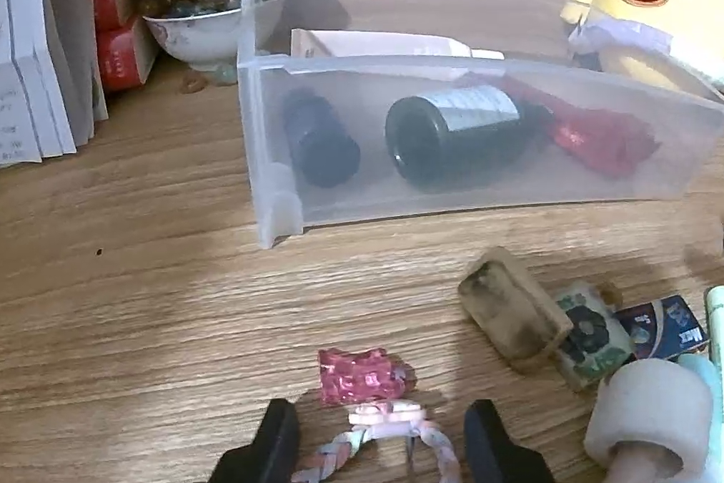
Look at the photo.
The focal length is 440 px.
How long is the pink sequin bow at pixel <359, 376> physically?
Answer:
31mm
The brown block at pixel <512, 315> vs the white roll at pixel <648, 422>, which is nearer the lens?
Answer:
the white roll
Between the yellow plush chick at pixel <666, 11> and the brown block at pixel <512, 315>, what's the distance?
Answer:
317mm
